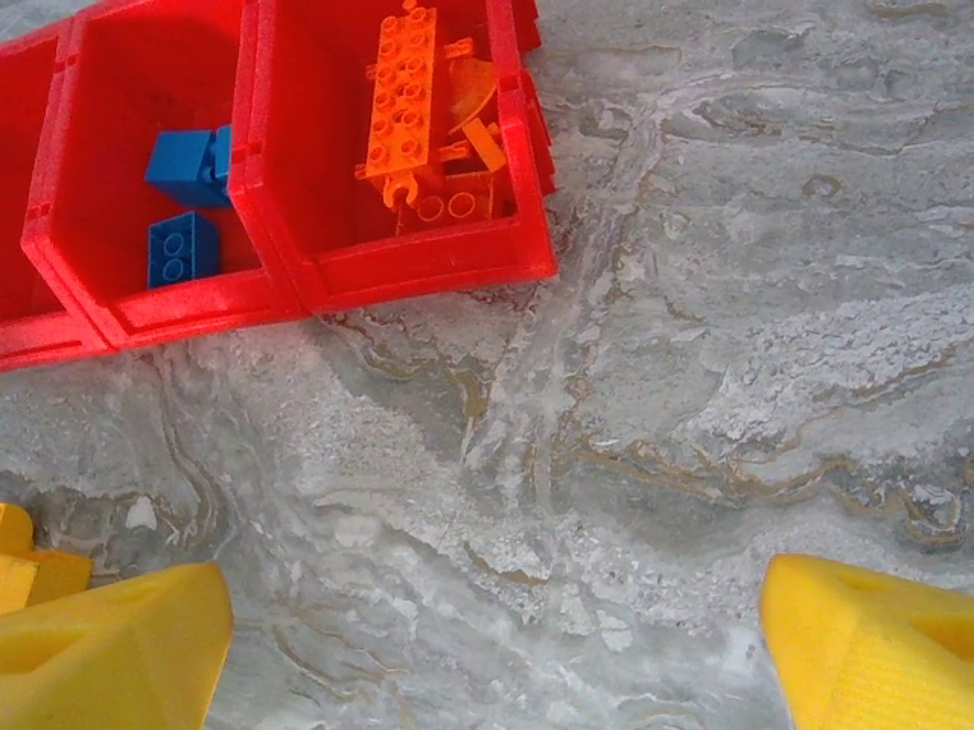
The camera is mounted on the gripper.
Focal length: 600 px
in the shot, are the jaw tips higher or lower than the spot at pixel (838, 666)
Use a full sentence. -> In the shot, the jaw tips appear higher than the spot at pixel (838, 666).
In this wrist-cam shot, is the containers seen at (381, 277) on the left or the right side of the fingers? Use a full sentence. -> Horizontally, the containers seen at (381, 277) is offset from the gripper to the left.
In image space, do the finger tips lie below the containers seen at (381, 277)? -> Yes.
